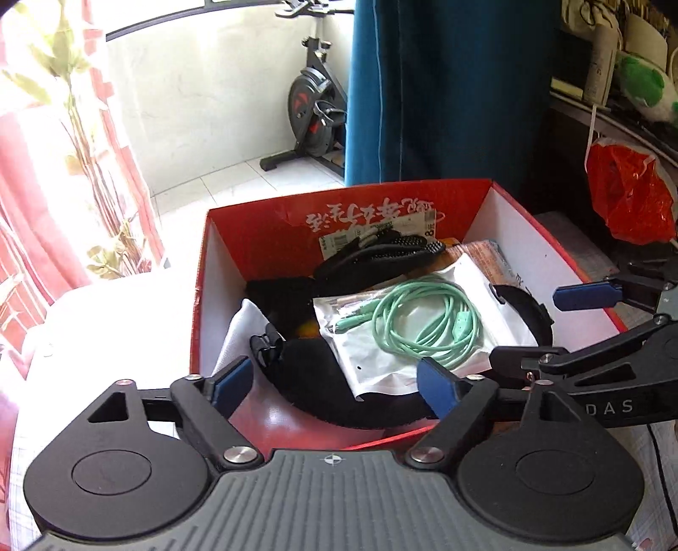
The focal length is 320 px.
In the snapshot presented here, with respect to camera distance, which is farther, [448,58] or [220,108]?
[220,108]

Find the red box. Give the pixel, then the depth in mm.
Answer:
(271, 229), 298 mm

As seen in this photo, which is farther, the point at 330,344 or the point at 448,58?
the point at 448,58

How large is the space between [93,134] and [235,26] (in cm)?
133.9

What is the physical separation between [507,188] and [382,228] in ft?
0.940

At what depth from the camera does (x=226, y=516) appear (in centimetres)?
4.1

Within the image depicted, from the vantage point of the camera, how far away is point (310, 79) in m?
1.325

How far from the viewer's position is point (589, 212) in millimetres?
453

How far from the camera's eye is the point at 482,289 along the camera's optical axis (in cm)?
23.9

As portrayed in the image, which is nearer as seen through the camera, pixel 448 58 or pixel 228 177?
pixel 448 58

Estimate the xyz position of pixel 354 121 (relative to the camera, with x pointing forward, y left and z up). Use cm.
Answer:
(41.6, -2.9, 23.9)

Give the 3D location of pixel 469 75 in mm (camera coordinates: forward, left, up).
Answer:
(312, -174, 271)

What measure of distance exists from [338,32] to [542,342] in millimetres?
1724

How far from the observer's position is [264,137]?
5.908 feet

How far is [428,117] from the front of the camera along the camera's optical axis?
0.361 metres

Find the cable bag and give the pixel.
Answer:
[407, 326]

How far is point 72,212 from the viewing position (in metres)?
0.443

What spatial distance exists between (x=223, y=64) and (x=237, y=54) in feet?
0.339

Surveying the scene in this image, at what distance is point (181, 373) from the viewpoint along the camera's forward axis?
297 millimetres
